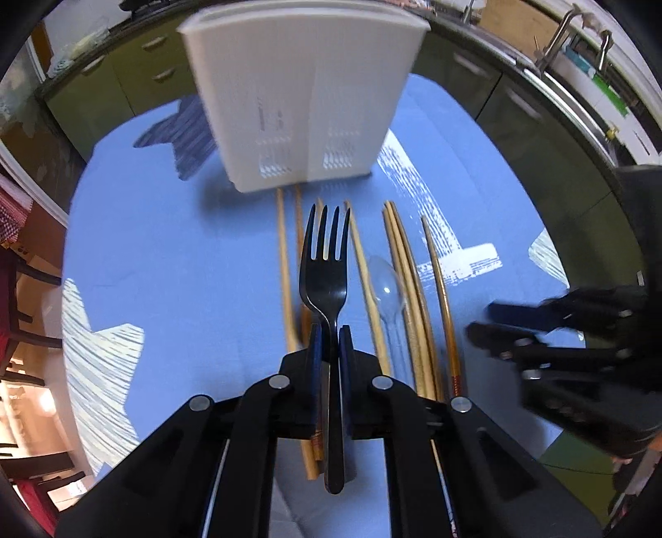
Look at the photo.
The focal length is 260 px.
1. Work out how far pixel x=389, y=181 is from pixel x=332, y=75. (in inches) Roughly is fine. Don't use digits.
five inches
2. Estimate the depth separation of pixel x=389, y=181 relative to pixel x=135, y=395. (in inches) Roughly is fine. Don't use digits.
four inches
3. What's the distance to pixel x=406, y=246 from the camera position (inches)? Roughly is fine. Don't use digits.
eight inches
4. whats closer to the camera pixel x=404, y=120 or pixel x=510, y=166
pixel x=404, y=120
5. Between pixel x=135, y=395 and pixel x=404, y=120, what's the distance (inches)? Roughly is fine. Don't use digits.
sixteen inches
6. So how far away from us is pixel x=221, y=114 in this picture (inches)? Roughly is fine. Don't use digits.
five inches
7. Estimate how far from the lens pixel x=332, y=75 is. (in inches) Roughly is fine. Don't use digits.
five inches
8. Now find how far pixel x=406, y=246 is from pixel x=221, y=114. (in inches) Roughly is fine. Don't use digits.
seven inches
